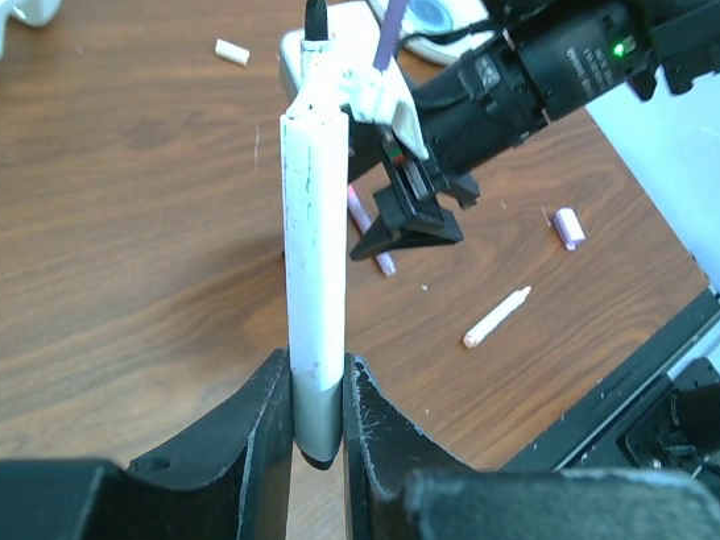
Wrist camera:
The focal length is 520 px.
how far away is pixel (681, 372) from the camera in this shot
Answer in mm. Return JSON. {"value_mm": 572}
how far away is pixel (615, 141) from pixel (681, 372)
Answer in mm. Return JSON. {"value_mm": 378}
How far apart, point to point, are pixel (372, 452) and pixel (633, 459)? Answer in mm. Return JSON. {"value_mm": 498}
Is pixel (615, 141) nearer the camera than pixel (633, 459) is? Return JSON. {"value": false}
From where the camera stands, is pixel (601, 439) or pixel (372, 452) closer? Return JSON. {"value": "pixel (372, 452)"}
